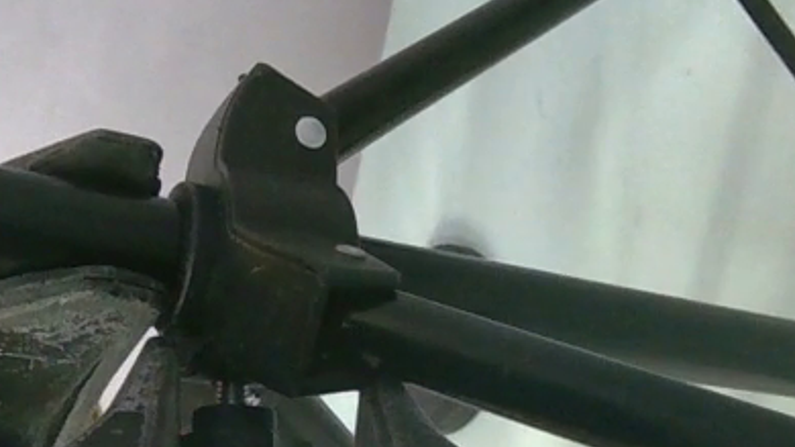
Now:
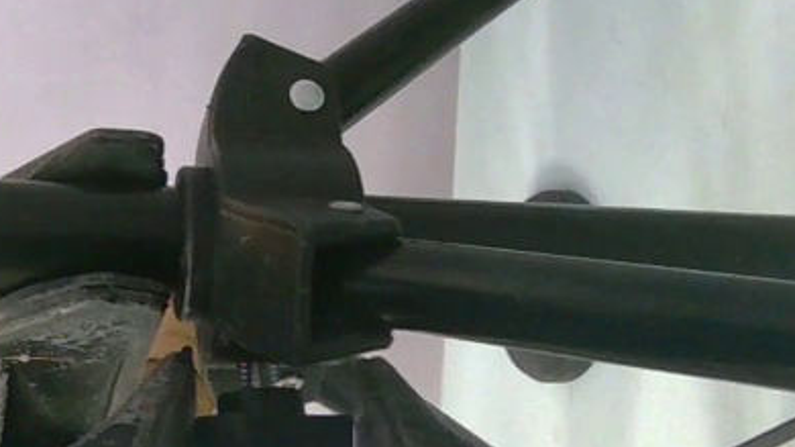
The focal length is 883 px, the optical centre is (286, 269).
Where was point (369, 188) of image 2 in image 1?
hidden
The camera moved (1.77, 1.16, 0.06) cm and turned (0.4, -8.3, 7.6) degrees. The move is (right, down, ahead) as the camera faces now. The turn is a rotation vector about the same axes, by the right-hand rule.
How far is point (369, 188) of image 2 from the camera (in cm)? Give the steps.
Match in image 1: hidden, so can't triangulate
Estimated depth: about 73.3 cm
